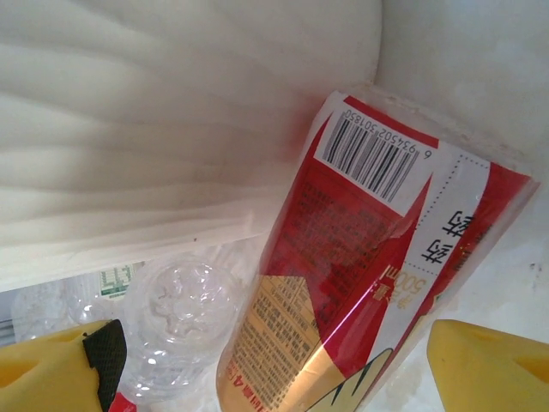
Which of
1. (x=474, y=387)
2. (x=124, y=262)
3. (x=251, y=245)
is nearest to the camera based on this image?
(x=474, y=387)

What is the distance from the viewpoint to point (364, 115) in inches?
3.72

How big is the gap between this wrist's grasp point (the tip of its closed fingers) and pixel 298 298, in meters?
0.021

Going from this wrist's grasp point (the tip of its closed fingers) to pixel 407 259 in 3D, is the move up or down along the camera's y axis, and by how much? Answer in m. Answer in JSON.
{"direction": "up", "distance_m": 0.022}

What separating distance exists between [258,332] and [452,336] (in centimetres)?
6.8

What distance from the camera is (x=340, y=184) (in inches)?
3.91

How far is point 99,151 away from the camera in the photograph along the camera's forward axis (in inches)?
3.17

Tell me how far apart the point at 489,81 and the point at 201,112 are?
0.366 feet

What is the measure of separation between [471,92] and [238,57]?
0.319 ft

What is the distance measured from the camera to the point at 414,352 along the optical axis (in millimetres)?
151

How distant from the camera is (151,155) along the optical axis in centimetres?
9.2

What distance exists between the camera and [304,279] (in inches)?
4.32

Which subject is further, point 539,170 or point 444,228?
point 539,170

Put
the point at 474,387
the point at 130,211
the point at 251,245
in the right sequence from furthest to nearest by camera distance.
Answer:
the point at 251,245 → the point at 130,211 → the point at 474,387

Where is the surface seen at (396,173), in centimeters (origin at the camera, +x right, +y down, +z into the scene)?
(3.2, -0.9, 8.8)

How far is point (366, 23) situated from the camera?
13.7 centimetres

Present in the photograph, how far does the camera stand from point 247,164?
0.403ft

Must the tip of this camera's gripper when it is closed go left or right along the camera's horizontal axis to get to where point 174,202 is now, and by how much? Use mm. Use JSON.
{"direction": "left", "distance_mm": 34}

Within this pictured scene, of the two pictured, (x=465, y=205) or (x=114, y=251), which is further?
(x=114, y=251)

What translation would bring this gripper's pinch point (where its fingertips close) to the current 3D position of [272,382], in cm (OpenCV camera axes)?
(-0.1, 2.8, 2.9)

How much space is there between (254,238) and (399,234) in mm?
137

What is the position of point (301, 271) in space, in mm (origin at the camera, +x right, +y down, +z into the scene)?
(9, 20, 111)

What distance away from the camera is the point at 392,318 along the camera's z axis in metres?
0.098

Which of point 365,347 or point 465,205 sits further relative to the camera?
point 365,347

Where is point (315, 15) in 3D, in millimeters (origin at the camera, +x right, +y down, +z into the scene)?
(13, -64, 110)

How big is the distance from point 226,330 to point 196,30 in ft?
0.678

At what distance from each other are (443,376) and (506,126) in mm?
95
